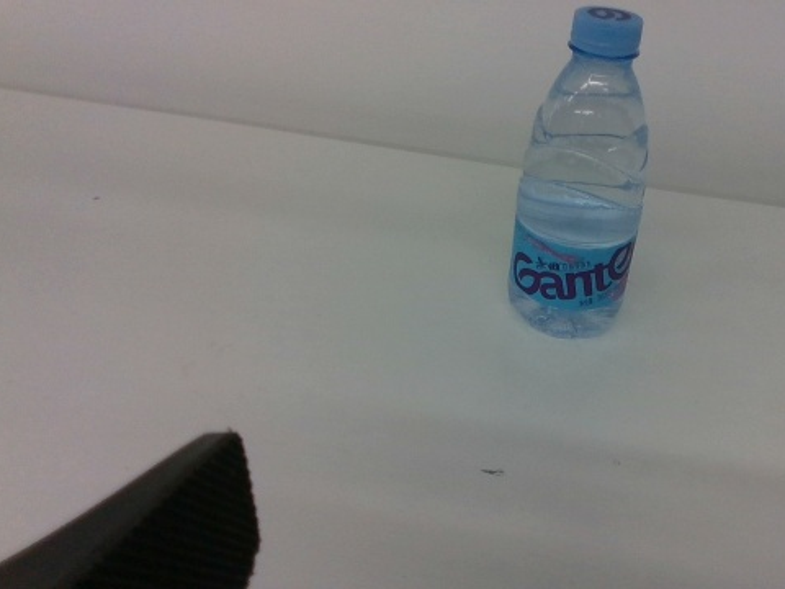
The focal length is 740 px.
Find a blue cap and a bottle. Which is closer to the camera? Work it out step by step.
Blue cap: pixel (605, 26), depth ≈ 30.3 cm
Bottle: pixel (581, 190), depth ≈ 34.3 cm
Compare the depths: 30.3 < 34.3
Closer to the camera: blue cap
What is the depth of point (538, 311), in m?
0.382
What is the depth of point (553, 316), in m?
0.380
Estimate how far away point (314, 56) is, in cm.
59.8
